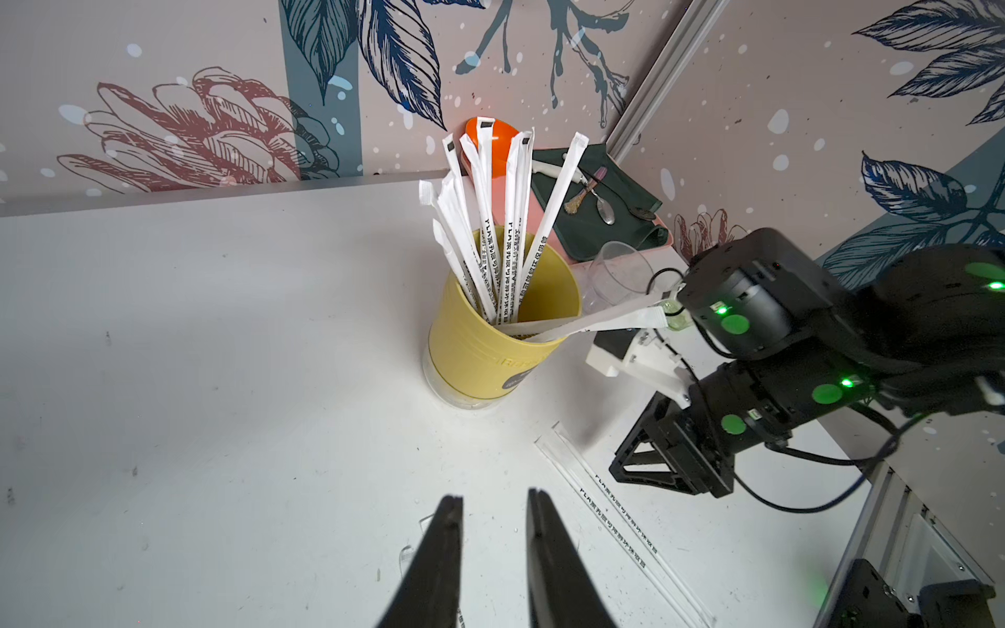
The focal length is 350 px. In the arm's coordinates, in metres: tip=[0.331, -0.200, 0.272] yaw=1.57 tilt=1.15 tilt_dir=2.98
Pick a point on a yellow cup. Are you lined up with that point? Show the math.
Yellow cup: pixel (479, 362)
Where the gripper would land if lowered vertically: (389, 566)
Gap right in the picture ≈ 0.039 m
Gap up in the picture ≈ 0.127 m
Picture right, in the arm's axes = (cos(yaw), sin(yaw)) = (cos(1.57), sin(1.57)) = (0.001, 1.000)
Picture up, in the arm's axes = (-sin(yaw), cos(yaw)) = (-1.000, 0.001)
Move = gap right × picture right + gap up × picture up = 0.039 × (0.001, 1.000) + 0.127 × (-1.000, 0.001) = (-0.127, 0.039) m
New position = tip + move = (0.331, -0.200) + (-0.127, 0.039) = (0.204, -0.161) m
Distance to move = √((-0.127)² + 0.039²) = 0.133 m
Lined up (within 0.02 m)? 0.133 ≥ 0.02, so no
